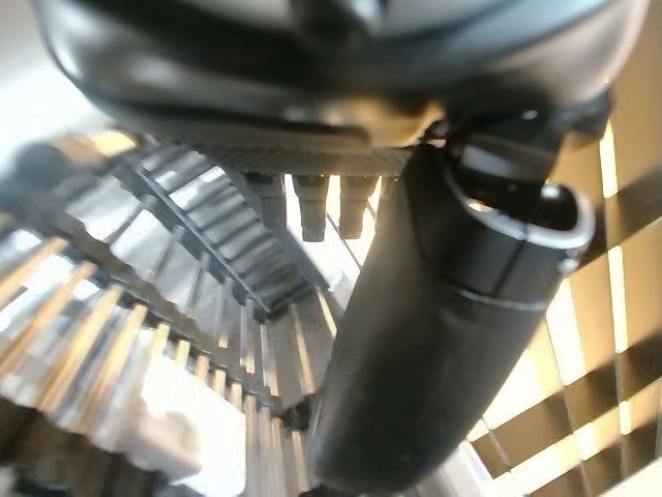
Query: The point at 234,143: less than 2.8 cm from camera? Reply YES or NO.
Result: NO
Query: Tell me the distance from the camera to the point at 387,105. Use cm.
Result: about 5.1 cm
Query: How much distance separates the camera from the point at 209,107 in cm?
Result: about 5.1 cm
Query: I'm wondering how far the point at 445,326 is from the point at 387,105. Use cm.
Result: about 4.0 cm
